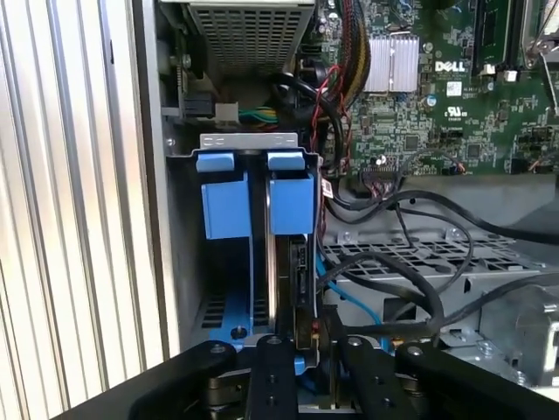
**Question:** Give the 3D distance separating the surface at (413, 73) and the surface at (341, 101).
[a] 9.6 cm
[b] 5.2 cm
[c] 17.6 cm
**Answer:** [a] 9.6 cm

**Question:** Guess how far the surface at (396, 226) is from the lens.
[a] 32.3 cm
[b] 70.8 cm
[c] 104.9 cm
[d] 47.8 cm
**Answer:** [a] 32.3 cm

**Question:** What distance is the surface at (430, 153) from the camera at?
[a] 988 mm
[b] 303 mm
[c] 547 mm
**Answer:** [b] 303 mm

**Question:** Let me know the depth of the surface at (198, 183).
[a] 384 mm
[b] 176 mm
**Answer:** [b] 176 mm

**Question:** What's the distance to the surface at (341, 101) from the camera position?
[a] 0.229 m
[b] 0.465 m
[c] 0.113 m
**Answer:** [a] 0.229 m

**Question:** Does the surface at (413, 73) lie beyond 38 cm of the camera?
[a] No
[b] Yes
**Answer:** [a] No

